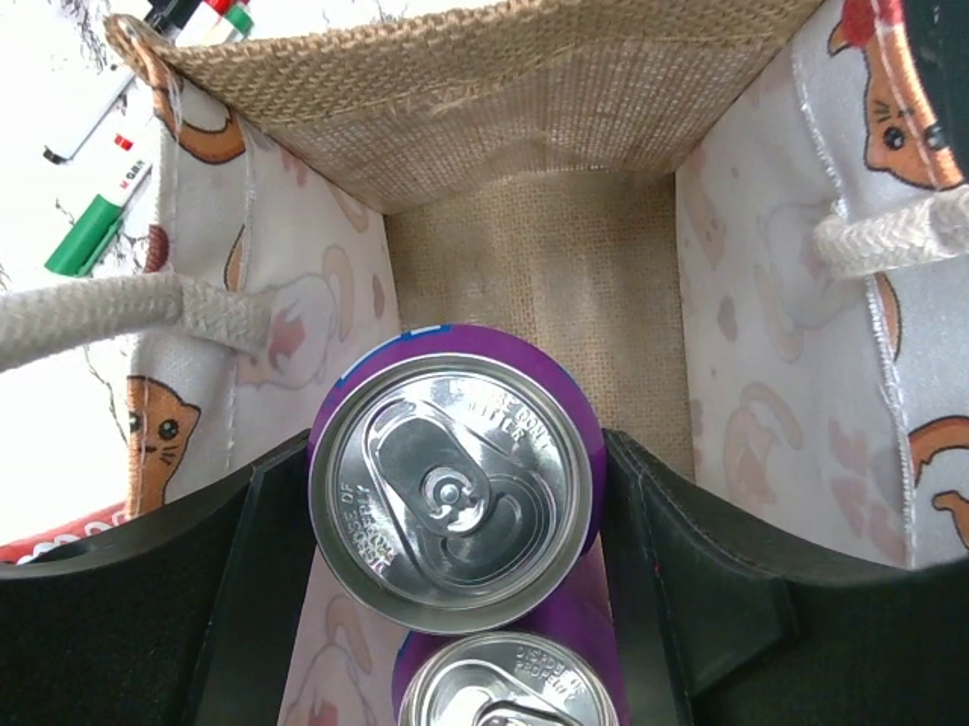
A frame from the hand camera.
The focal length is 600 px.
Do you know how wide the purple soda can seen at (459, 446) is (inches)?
around 2.2 inches

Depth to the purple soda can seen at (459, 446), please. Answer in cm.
around 11.2 centimeters

